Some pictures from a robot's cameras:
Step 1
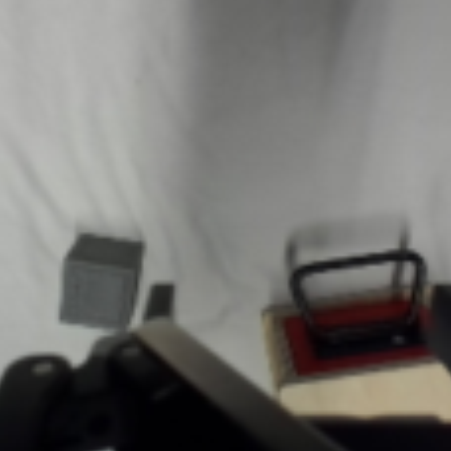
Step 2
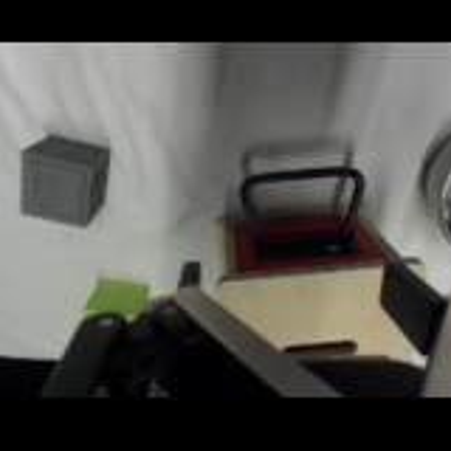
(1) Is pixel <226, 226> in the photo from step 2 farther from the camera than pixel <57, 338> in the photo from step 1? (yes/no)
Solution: no
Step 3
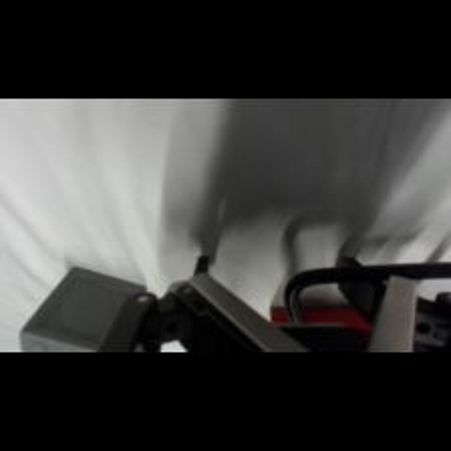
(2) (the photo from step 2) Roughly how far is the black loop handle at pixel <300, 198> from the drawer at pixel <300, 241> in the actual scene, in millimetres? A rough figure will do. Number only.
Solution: 61
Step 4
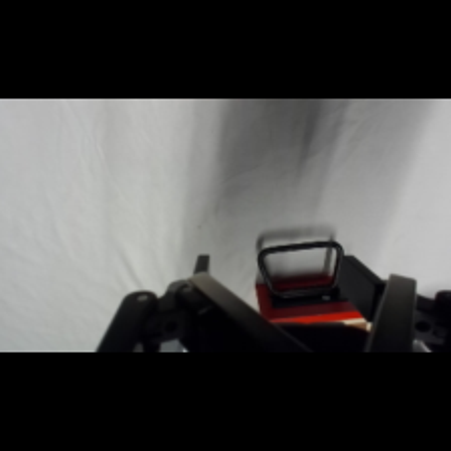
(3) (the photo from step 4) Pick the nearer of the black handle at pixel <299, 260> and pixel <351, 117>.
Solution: pixel <351, 117>
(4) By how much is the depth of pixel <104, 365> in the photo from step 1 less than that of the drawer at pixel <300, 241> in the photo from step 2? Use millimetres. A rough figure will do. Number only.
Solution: 193
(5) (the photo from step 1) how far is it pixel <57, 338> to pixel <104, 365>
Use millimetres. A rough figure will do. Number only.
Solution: 371
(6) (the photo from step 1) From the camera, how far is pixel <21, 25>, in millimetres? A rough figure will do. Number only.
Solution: 353
